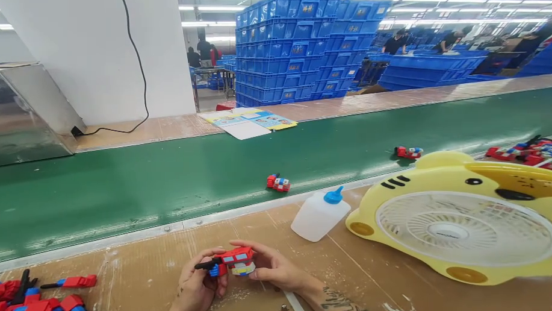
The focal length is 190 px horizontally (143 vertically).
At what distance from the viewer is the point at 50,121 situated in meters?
0.550

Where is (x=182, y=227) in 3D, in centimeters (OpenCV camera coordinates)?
(-22.7, 23.5, 39.9)

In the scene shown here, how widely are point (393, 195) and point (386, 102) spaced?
1508mm

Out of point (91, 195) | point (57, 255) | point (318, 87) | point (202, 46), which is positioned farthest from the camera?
point (202, 46)

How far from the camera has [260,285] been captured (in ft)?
1.049

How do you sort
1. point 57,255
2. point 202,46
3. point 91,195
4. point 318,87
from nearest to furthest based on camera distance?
point 57,255 < point 91,195 < point 318,87 < point 202,46

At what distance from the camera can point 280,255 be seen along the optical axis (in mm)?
317

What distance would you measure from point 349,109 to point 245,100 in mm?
783

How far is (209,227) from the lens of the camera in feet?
1.365

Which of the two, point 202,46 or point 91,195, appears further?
point 202,46

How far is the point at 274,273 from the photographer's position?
281mm

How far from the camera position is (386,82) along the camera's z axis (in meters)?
2.630

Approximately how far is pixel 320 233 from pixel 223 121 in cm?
90.5

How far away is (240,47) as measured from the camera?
1.565 m

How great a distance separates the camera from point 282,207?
1.711 feet

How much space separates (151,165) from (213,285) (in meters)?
0.668

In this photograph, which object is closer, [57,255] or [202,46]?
[57,255]

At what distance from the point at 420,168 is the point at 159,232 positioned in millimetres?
541

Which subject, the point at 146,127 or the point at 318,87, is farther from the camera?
the point at 318,87

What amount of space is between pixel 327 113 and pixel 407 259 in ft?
3.805

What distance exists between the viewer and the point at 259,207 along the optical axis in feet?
1.679

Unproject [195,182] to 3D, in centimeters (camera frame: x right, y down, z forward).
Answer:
(-35.7, 15.7, 77.9)

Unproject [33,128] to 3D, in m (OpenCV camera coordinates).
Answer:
(-0.889, -0.147, 0.508)
